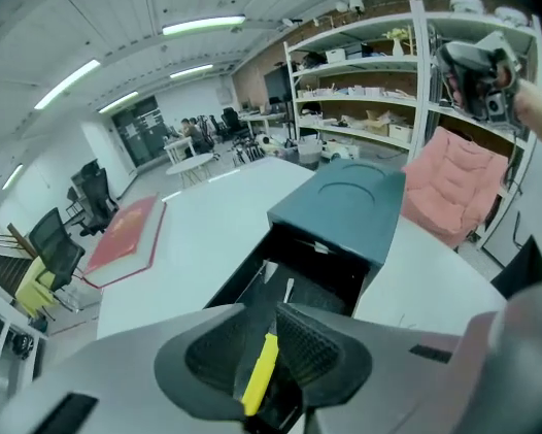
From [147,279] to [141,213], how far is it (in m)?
0.190

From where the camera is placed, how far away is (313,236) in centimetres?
18.1

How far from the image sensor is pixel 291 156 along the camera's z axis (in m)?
2.630

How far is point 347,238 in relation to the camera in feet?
0.543

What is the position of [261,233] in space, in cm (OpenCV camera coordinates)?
(-1.8, 3.2, 29.5)

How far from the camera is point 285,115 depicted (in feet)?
10.777

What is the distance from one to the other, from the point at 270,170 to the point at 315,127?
228.6 centimetres

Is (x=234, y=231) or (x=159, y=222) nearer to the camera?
(x=234, y=231)

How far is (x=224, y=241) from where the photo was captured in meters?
0.288

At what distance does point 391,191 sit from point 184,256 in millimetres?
385

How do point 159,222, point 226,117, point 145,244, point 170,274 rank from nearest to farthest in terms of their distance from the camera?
1. point 170,274
2. point 145,244
3. point 159,222
4. point 226,117

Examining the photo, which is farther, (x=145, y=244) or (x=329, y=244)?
(x=145, y=244)

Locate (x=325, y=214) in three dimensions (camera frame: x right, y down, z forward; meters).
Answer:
(0.071, -0.003, 0.200)

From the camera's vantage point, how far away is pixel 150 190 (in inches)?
127.31

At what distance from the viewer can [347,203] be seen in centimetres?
21.2

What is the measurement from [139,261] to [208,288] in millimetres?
165

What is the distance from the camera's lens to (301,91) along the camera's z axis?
224.7cm
